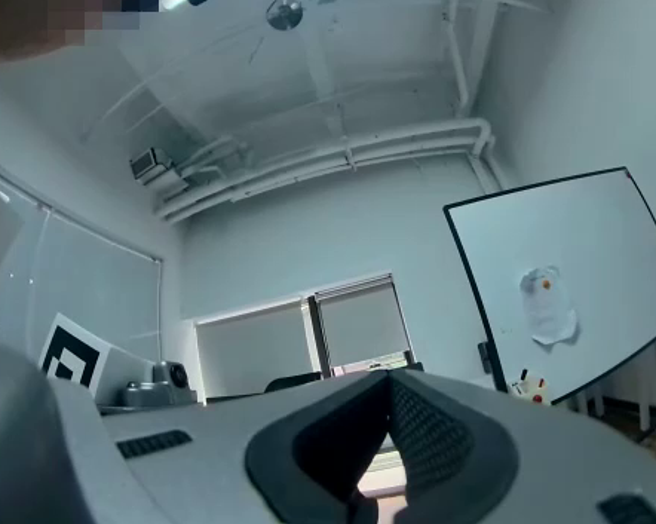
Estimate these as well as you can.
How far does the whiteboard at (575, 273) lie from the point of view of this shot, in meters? 0.54 m.
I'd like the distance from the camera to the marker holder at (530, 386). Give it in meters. 0.48 m.
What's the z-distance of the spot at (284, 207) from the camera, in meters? 2.27 m.
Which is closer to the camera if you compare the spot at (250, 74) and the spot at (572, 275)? The spot at (572, 275).
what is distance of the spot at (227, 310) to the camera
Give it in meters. 2.13 m.
